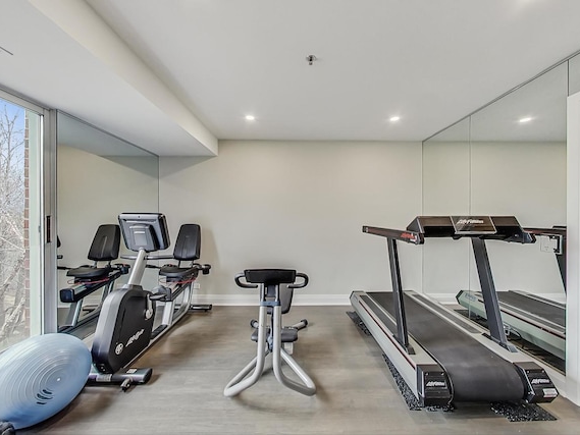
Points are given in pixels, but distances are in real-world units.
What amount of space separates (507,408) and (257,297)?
309cm

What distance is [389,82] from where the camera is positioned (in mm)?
2412

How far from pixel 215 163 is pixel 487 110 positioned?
11.7ft

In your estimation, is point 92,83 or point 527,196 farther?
point 527,196

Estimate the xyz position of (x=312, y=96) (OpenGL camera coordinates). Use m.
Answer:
(0.22, 1.20, -2.66)

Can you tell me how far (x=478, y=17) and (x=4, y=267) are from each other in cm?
381

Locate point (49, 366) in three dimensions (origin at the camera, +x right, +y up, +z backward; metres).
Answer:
(-1.56, -0.96, -1.70)

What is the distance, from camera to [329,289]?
426cm

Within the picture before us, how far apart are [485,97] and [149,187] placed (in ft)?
14.4

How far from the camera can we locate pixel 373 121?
3411mm

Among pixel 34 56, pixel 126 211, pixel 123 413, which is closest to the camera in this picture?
pixel 34 56

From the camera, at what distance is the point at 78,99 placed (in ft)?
7.06

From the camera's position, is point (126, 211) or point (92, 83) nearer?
point (92, 83)

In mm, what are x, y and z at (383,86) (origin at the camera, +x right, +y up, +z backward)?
(858, 1206, -2482)

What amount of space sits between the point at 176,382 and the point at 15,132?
98.3 inches

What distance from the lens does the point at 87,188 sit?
122 inches

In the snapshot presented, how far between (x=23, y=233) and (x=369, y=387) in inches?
125

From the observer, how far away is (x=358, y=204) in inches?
168

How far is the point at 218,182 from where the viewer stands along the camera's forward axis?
423cm

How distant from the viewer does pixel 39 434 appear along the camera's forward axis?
1640mm

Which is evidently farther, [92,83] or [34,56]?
[92,83]

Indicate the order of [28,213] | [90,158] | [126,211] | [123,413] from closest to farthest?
[123,413] → [28,213] → [90,158] → [126,211]

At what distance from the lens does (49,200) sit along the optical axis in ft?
7.93
